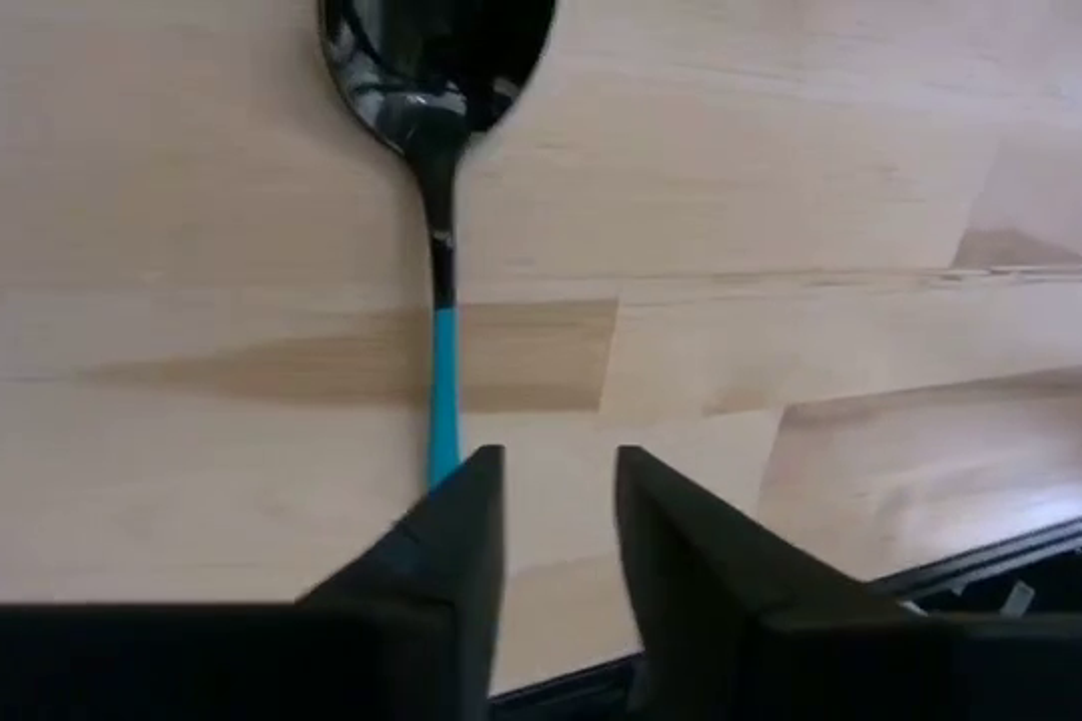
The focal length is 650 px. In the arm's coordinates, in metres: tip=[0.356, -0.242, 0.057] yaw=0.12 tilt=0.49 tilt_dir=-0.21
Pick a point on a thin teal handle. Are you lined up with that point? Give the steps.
Thin teal handle: pixel (443, 441)
Where the gripper would land: (447, 348)
Gap right in the picture ~ -0.002 m
Gap up in the picture ~ -0.026 m
Picture right, in the arm's axes = (cos(yaw), sin(yaw)) = (cos(0.12), sin(0.12)) = (0.993, 0.120)
Picture up, in the arm's axes = (-sin(yaw), cos(yaw)) = (-0.120, 0.993)
Move = gap right * picture right + gap up * picture up = -0.002 * (0.993, 0.120) + (-0.026) * (-0.120, 0.993) = (0.001, -0.026) m
Goal = tip + move = (0.356, -0.242) + (0.001, -0.026) = (0.357, -0.268) m
Distance to move = sqrt(0.001**2 + (-0.026)**2) = 0.026 m
Lined up (within 0.02 m)? 0.026 >= 0.02, so no
